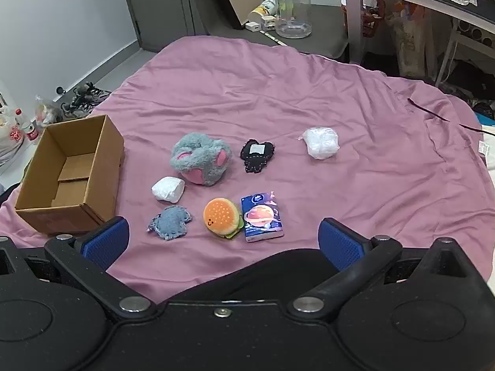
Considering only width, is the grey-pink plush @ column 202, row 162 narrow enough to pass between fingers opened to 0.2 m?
Yes

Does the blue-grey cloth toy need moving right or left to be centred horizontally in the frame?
Right

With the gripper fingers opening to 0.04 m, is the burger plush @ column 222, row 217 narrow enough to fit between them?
No

